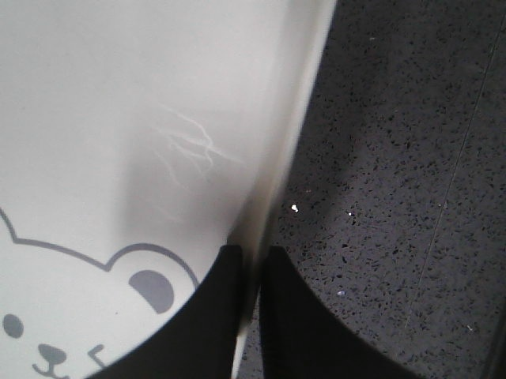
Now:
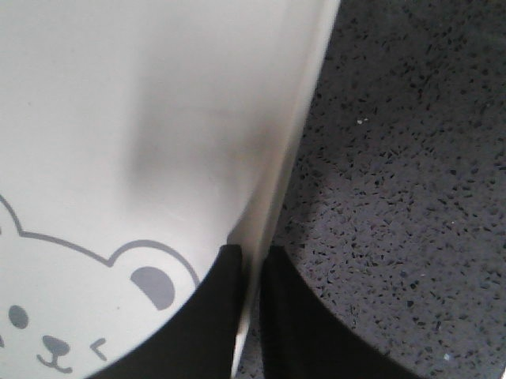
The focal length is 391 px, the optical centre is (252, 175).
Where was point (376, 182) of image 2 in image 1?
[364, 52]
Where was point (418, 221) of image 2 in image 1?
[392, 76]
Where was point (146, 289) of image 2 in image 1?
moved
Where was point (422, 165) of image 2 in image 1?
[392, 41]
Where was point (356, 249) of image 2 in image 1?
[353, 97]
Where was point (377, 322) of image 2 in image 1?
[368, 147]
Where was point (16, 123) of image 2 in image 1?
out of view
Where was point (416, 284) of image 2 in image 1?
[392, 119]
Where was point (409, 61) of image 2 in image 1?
out of view
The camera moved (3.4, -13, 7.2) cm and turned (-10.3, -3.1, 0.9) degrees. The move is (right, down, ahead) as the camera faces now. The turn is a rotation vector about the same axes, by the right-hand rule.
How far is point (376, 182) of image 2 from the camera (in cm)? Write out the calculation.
Match in image 1: (364, 52)
Lens distortion: small
Corrected for the turn = (364, 52) rotated by (10.3, 3.1, -0.9) degrees = (395, -36)
Shift in y = -36 - 182 = -218 px
Pixels from centre = -36 - 175 = -211 px
Depth = (focal length · move down - pixels from centre · move ahead) / shift = (391 · (-13) - (-211) · 7.2) / (-218) = (-5083 - (-1519.2)) / (-218) = -3563.8 / (-218) = 16.3 cm
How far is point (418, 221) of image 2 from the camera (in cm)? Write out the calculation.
Match in image 1: (392, 76)
Lens distortion: small
Corrected for the turn = (392, 76) rotated by (10.3, 3.1, -0.9) degrees = (424, -9)
Shift in y = -9 - 221 = -230 px
Pixels from centre = -9 - 175 = -184 px
Depth = (focal length · move down - pixels from centre · move ahead) / shift = (391 · (-13) - (-184) · 7.2) / (-230) = (-5083 - (-1324.8)) / (-230) = -3758.2 / (-230) = 16.3 cm
